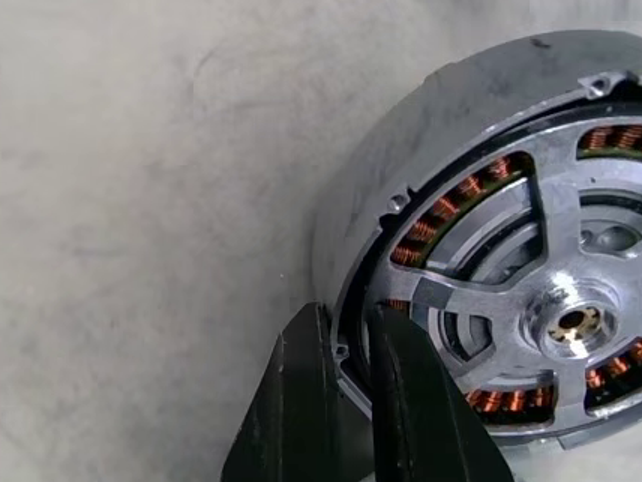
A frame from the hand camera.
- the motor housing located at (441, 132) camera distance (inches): 3
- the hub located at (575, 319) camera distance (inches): 4
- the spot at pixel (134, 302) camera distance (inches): 5
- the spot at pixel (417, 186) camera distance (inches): 3
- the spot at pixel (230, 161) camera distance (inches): 5
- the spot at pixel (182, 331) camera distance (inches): 5
